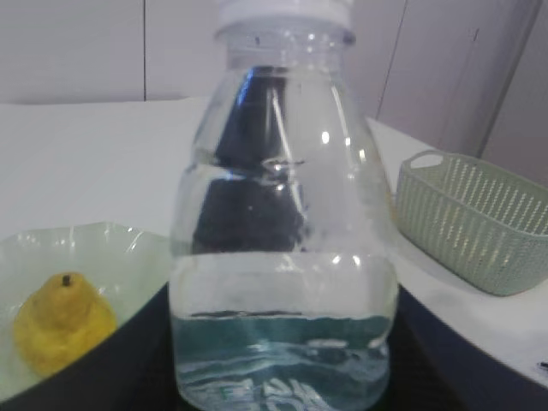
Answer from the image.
1. In the actual world, the surface at (396, 71) is how far from the surface at (317, 365) in centimeters?
139.8
2. distance from camera to the surface at (172, 348) in centimeters?
9.1
3. How far does the surface at (396, 71) lie from the point of view of this shot in centimeters?
136.0
4. what depth is the surface at (461, 396) at
Measure in centimeters.
6.4
5. how about the surface at (168, 229), is it farther than 20 centimeters from the camera
(yes/no)
yes
6. Which is further off, the surface at (542, 197) or the surface at (317, 365)?
surface at (542, 197)
7. Camera distance of the surface at (402, 111) in centimeters?
146.3
